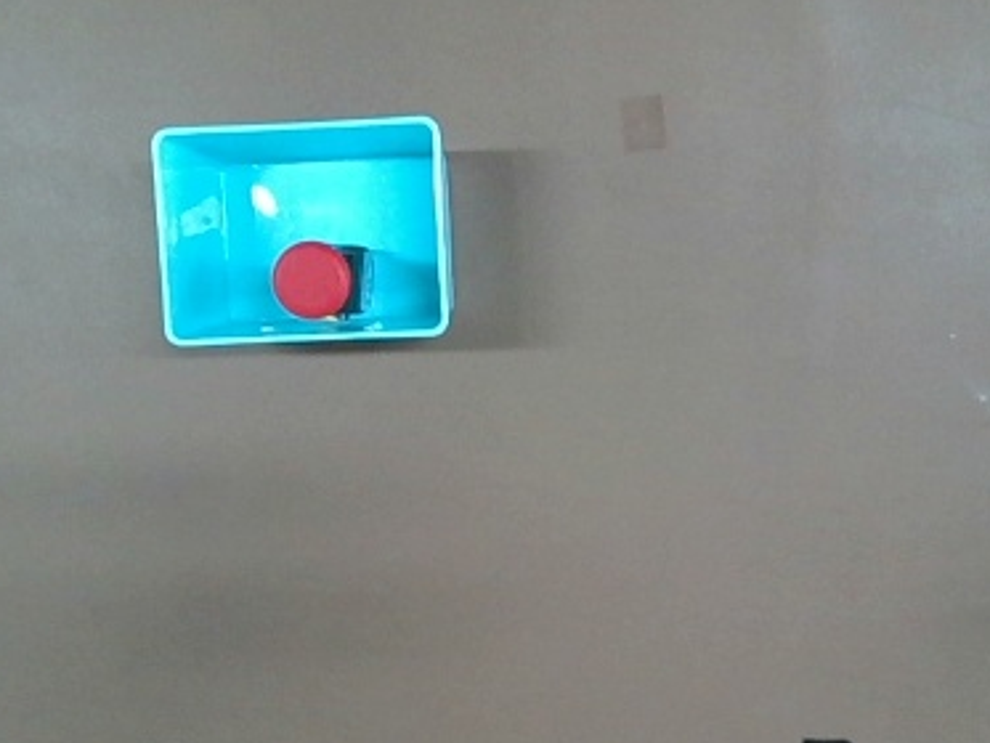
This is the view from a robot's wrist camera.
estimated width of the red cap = 1.5 inches
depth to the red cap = 20.0 inches
